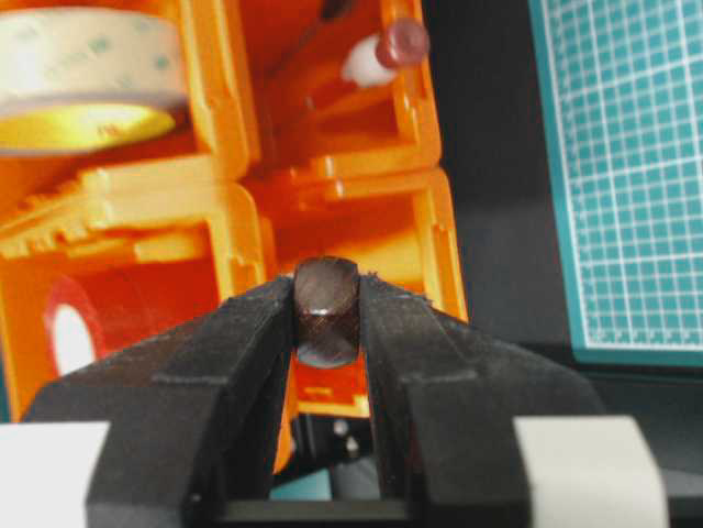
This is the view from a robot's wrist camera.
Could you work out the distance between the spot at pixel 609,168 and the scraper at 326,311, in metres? 0.308
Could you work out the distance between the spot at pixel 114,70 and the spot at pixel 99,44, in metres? 0.010
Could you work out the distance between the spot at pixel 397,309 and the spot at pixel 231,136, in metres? 0.150
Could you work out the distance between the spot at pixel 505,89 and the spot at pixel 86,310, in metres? 0.316
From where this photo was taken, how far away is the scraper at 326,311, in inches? 5.9
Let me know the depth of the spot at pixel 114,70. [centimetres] 23.7
